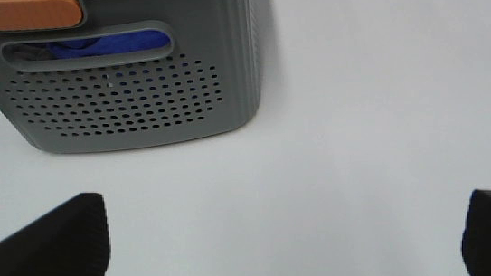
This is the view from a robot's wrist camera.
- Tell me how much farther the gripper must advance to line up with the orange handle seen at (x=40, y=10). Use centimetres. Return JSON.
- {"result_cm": 19.5}
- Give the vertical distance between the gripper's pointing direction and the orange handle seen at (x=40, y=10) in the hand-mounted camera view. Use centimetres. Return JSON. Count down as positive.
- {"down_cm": -2.7}
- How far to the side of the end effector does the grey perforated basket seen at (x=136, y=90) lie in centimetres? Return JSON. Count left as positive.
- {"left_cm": 12.1}
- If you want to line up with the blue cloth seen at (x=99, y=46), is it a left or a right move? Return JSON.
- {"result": "left"}
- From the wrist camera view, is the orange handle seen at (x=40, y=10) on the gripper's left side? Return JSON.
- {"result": true}
